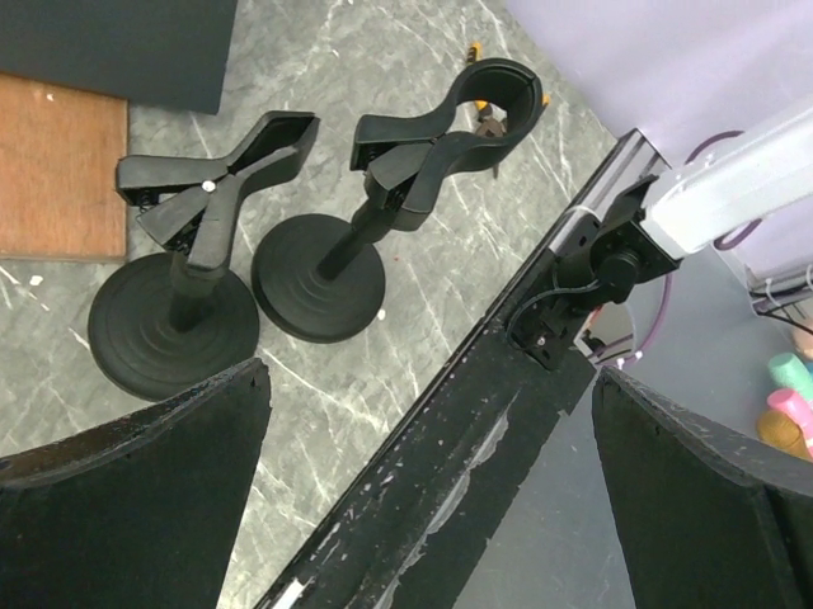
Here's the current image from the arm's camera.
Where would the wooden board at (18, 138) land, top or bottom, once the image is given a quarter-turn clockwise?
top
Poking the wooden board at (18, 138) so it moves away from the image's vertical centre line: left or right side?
right
